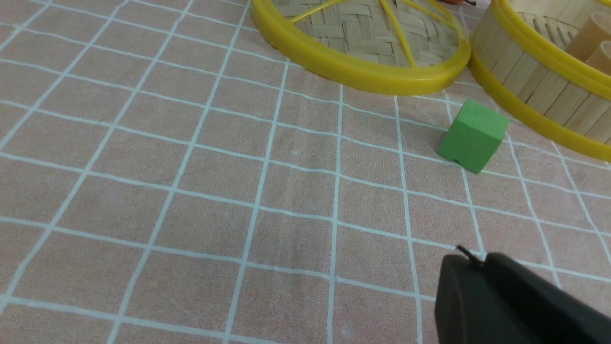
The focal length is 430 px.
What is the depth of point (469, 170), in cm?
32.6
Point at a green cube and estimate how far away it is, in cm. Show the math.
Pixel: (472, 135)
Edge pixels: (459, 164), (489, 108)
Apparent span = sqrt((489 - 459)^2 + (164 - 108)^2) = 64 px
Physical span: about 4.7 cm
Depth = focal length * physical span / apparent span = 430 * 4.7 / 64 = 31.6 cm
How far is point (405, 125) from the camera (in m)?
0.347
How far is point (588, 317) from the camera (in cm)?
8.9
